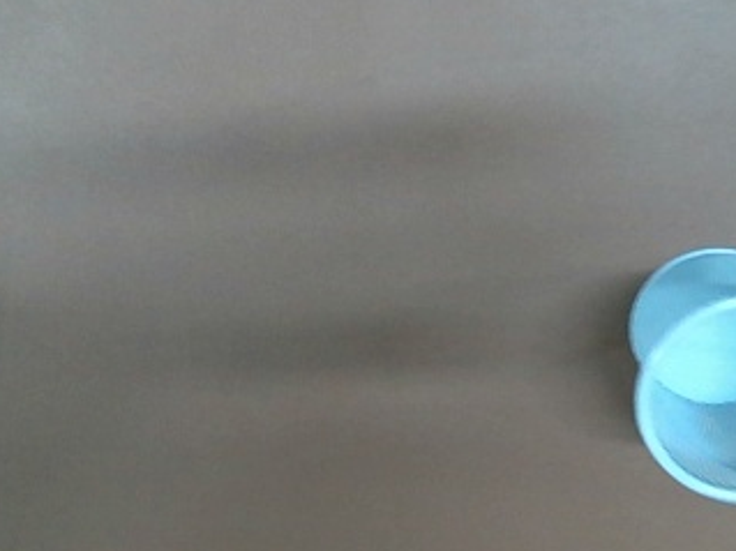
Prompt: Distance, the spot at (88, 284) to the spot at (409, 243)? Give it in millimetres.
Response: Approximately 184 millimetres

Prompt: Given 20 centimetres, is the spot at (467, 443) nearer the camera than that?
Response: No

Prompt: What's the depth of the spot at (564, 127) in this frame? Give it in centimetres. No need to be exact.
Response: Approximately 43 centimetres

